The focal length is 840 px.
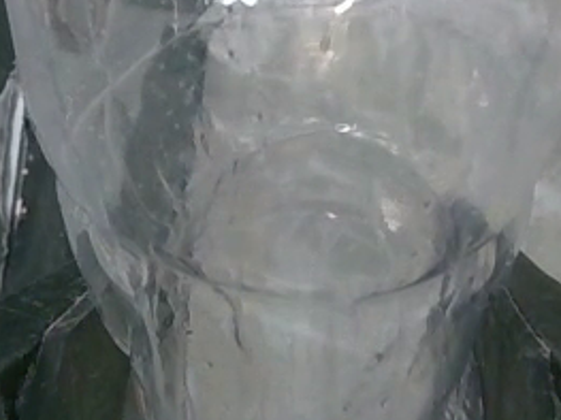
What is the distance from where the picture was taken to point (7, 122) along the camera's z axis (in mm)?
310

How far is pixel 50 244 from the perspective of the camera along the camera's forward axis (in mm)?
307

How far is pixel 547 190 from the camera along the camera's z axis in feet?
0.881

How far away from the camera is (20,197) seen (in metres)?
0.310

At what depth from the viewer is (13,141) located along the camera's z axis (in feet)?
1.018
